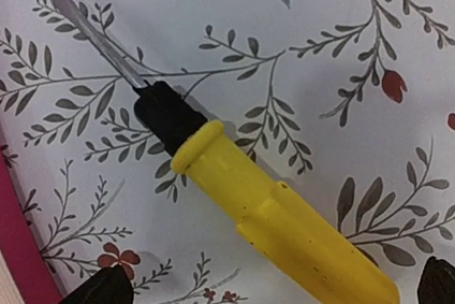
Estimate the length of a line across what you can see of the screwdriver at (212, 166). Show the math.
Physical size ≈ 1.6 cm
Edge pixels: (196, 184), (234, 143)
Size in the image = √((234 - 196)² + (184 - 143)²) = 56 px
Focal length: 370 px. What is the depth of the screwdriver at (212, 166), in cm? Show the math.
Depth = focal length × physical size / size in the image = 370 × 1.6 / 56 = 10.6 cm
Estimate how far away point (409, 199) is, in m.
0.111
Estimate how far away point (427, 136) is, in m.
0.113
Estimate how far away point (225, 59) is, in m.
0.112
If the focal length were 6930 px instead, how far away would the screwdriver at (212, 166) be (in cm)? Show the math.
Depth = focal length × physical size / size in the image = 6930 × 1.6 / 56 = 198.0 cm
